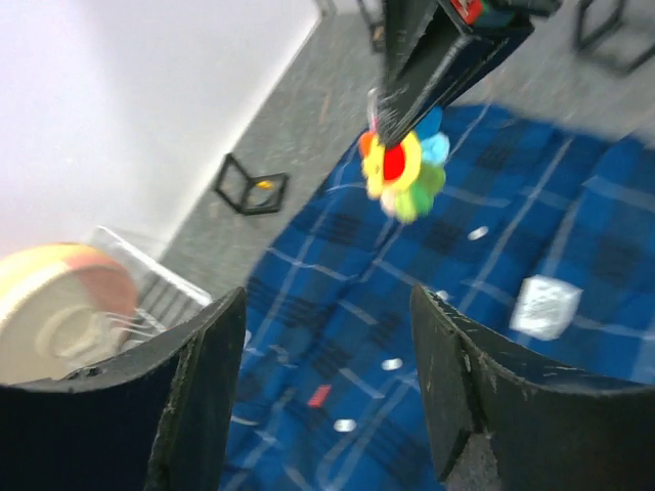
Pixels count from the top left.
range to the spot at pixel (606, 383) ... 6.4 cm.
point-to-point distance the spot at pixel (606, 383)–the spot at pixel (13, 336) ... 57.4 cm.
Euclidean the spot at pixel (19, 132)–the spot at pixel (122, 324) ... 28.8 cm.
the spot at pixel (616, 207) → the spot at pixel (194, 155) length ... 63.2 cm.
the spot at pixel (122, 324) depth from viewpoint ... 58.7 cm.
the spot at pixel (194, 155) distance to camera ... 71.7 cm.
